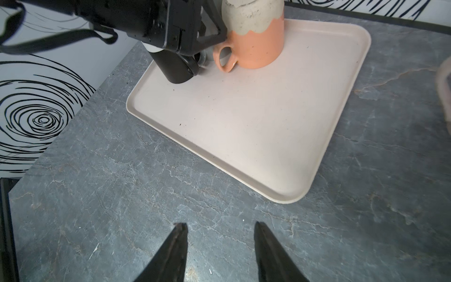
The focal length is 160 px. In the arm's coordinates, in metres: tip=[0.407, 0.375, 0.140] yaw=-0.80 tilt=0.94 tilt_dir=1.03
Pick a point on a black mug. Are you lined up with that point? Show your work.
Black mug: pixel (175, 70)
Spot straight below the gripper: (250, 222)
Gap right in the image ~ -0.115 m
Gap up in the image ~ 0.244 m
Image right, in the arm's axes = (cos(yaw), sin(yaw)) = (cos(-0.80), sin(-0.80)) = (0.697, -0.717)
Image up, in the arm's axes = (-sin(yaw), cos(yaw)) = (0.717, 0.697)
Move = gap right * image right + gap up * image up = -0.115 * (0.697, -0.717) + 0.244 * (0.717, 0.697) = (0.095, 0.253) m
New position = tip + move = (0.407, 0.375) + (0.095, 0.253) = (0.502, 0.628) m
Distance to move = sqrt(0.095**2 + 0.253**2) = 0.270 m
Lined up (within 0.02 m)? 0.270 >= 0.02, so no
